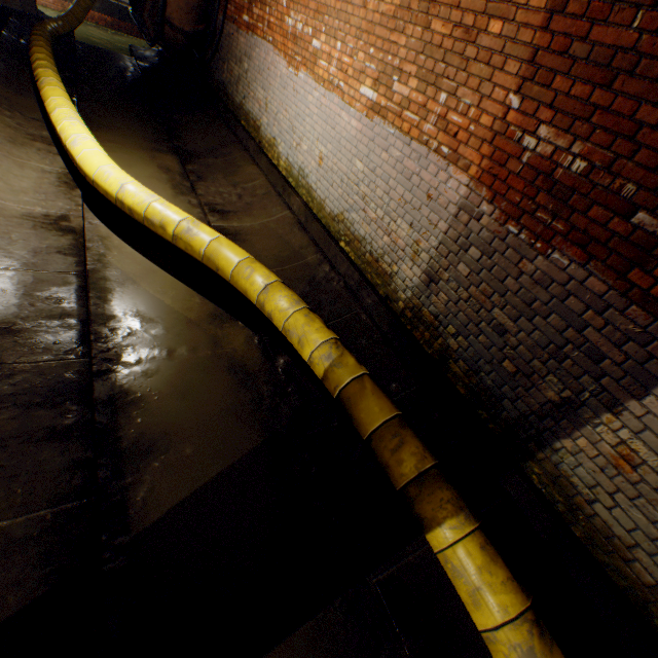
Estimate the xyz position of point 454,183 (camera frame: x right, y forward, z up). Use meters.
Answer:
(1.22, 3.18, 1.41)

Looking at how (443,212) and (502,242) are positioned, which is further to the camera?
(443,212)

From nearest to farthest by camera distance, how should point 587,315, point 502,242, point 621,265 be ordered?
1. point 621,265
2. point 587,315
3. point 502,242

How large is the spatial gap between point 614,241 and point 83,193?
635 cm

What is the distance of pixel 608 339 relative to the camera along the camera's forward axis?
2.31 m

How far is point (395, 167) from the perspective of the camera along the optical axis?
3.81 meters

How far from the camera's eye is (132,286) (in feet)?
12.8

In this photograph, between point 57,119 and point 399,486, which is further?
point 57,119

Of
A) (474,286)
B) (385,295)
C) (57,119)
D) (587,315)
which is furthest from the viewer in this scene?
(57,119)

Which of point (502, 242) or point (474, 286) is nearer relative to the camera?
point (502, 242)

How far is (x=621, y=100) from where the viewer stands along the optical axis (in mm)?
2051

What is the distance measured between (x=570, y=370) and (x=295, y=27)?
20.5 ft

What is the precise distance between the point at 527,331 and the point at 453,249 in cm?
105

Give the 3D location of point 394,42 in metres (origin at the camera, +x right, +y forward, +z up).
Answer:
(0.70, 3.55, 3.09)

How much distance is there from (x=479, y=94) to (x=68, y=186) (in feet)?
17.5

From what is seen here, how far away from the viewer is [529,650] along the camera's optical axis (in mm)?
1952

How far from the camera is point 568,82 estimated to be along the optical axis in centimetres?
227

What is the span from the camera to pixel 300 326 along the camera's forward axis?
3.37 metres

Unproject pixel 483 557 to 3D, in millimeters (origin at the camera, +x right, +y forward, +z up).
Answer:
(1049, 2230, -1551)

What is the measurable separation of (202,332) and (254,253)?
1.74 m

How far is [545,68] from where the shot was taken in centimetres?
237

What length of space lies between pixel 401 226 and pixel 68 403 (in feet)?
11.9

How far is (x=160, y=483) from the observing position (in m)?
2.55
